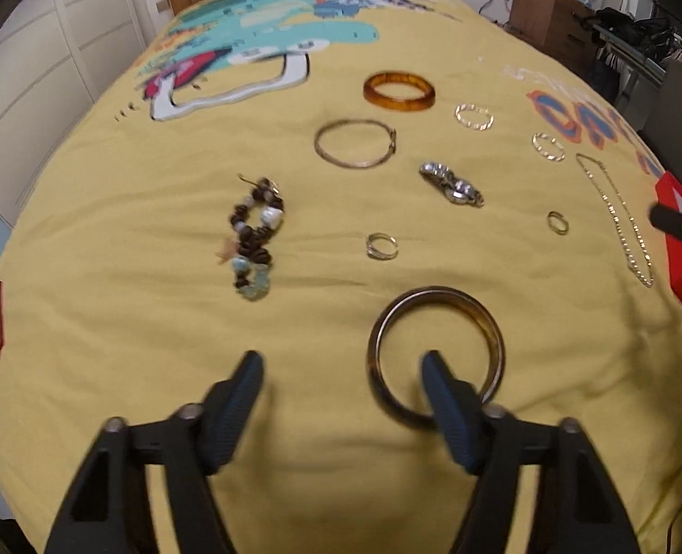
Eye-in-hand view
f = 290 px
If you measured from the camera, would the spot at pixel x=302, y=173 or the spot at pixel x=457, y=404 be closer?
The spot at pixel x=457, y=404 sits closer.
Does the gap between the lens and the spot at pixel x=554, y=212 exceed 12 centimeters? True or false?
True
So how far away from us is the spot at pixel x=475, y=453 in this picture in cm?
It's 6.2 centimeters away.
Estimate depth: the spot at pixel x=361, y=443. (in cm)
The depth is 12.4 centimeters.
